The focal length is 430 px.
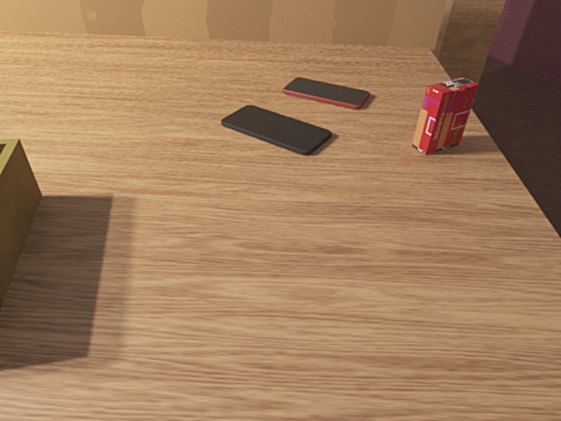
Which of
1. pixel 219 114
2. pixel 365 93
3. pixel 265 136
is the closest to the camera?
pixel 265 136

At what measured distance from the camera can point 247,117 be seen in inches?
25.29

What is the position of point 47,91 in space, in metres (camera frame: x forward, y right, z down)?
(0.716, -0.390, -0.199)

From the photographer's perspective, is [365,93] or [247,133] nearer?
[247,133]

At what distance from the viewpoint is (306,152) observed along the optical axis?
57.2 centimetres

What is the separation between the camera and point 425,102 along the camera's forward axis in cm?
55.9

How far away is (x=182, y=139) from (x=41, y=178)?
185 mm

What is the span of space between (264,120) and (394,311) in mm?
365

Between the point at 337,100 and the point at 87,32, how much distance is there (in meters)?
0.62

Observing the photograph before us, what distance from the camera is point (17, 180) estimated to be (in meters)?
0.43

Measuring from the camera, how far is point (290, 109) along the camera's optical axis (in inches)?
27.09

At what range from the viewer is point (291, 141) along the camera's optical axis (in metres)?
0.59

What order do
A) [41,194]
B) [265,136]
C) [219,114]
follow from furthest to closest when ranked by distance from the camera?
[219,114]
[265,136]
[41,194]

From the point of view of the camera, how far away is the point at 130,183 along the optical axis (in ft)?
1.70

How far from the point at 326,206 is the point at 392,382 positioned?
218mm

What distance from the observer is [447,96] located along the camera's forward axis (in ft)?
1.76

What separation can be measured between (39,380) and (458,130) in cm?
55.7

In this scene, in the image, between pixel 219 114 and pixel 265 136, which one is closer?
pixel 265 136

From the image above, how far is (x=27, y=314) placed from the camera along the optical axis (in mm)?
365

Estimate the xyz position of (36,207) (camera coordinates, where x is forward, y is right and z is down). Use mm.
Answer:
(472, -270, -3)

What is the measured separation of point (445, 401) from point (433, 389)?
0.01 m

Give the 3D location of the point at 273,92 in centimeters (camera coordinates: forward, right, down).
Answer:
(73.7, -1.1, -20.3)

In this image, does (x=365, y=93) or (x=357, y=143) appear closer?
(x=357, y=143)
